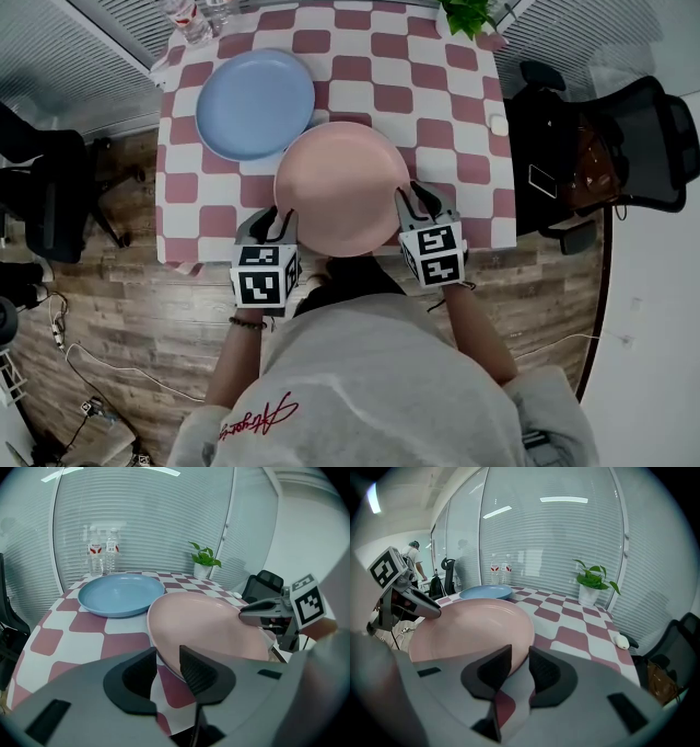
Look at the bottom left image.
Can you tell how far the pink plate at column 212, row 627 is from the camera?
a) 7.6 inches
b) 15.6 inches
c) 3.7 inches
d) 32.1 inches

a)

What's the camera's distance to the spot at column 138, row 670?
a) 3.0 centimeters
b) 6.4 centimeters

b)

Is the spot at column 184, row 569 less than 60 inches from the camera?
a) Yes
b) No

a)

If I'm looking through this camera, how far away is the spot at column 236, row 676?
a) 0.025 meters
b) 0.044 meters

b)

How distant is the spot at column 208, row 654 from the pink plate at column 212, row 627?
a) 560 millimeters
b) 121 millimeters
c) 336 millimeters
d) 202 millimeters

b)

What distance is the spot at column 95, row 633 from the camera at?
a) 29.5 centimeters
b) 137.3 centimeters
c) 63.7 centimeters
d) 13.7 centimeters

d)

